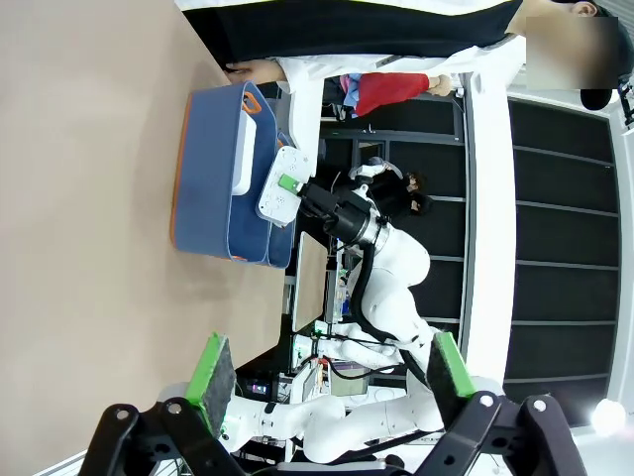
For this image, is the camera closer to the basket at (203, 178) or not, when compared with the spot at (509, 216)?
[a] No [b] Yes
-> [b] Yes
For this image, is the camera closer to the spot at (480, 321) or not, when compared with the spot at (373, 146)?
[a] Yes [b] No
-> [a] Yes
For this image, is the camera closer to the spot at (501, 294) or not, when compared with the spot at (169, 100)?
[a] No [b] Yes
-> [a] No
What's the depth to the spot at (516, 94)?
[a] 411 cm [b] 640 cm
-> [a] 411 cm
